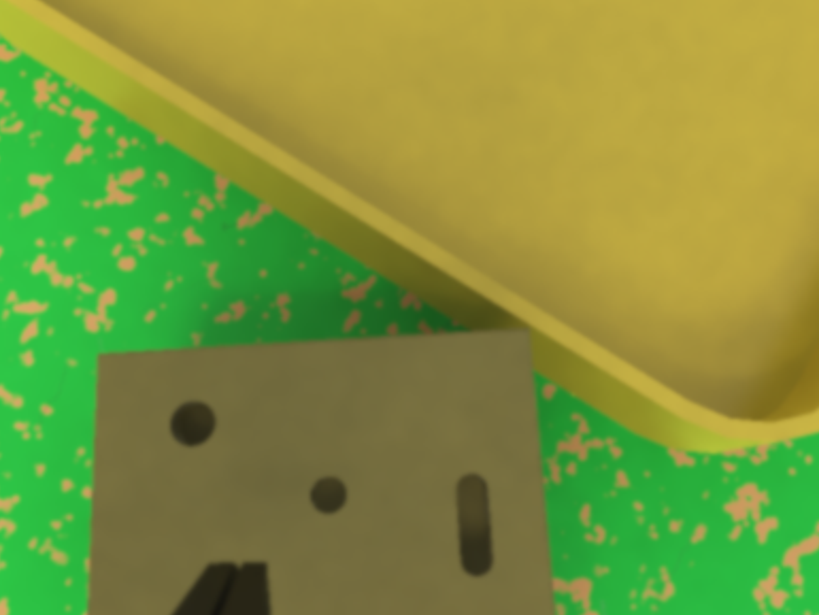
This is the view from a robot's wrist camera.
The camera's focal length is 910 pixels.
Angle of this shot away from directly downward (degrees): 12
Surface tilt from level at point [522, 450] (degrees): 0
